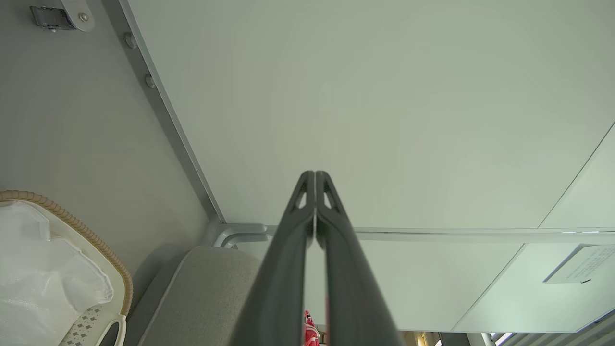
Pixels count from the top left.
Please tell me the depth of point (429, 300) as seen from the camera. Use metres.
1.143m
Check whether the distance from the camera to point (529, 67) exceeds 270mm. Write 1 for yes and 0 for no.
1
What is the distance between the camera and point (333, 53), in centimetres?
50.4cm
